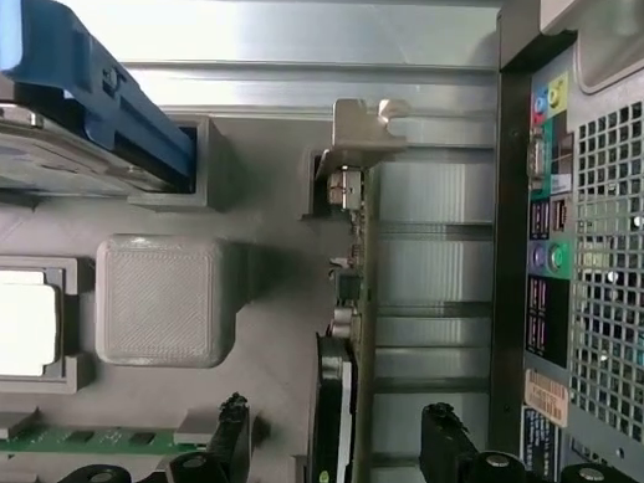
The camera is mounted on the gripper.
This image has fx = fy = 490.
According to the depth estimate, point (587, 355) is 18.6 centimeters from the camera.
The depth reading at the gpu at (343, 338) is 17.6 centimeters.
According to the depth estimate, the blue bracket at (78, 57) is 9.7 centimeters from the camera.
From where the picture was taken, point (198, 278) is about 10.3 centimeters away.
